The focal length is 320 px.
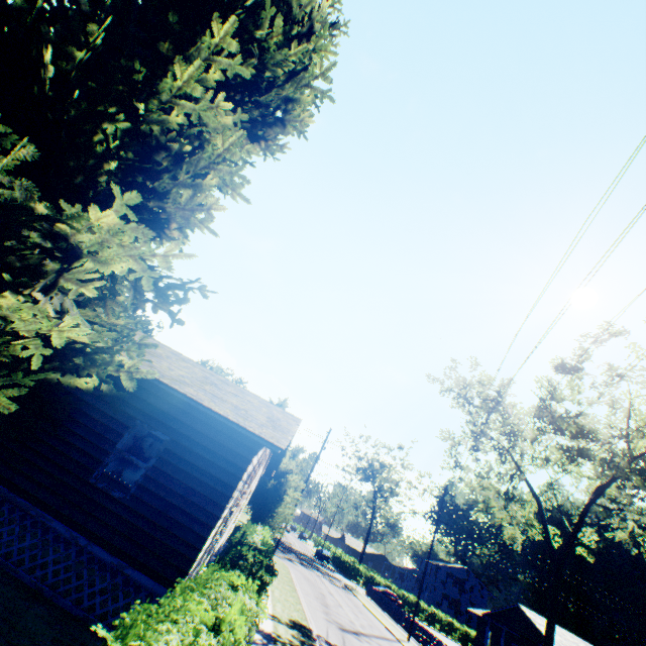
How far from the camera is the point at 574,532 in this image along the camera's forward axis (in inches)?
831

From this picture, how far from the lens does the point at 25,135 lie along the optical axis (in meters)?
5.96

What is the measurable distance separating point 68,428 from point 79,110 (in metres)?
7.14

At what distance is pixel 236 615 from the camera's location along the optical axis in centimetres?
450

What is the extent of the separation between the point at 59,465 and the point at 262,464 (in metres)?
7.49

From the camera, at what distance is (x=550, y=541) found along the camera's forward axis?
71.1ft

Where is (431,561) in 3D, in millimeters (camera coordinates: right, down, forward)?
(21563, 47439, 64188)

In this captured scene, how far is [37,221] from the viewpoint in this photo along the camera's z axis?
16.2 feet

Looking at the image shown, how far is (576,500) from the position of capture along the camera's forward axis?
217 feet

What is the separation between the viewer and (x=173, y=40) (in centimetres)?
698

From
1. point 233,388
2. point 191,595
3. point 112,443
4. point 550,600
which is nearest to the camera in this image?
point 191,595

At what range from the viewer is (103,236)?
19.8ft

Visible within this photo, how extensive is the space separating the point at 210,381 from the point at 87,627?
20.9 ft

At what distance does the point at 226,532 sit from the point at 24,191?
12.8 m

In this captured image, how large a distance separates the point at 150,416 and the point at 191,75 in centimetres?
794

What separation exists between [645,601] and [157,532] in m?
82.3

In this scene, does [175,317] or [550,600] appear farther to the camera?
[550,600]

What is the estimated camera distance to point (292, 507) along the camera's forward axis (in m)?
23.1

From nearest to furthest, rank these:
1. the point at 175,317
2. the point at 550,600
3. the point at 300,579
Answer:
the point at 175,317
the point at 550,600
the point at 300,579

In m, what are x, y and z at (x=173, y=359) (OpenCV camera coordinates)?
(-5.39, 1.32, 11.61)

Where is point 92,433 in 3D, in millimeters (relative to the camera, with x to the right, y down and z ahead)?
(-5735, 2748, 8031)

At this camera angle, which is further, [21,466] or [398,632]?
[398,632]

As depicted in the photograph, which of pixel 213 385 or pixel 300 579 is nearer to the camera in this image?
pixel 213 385
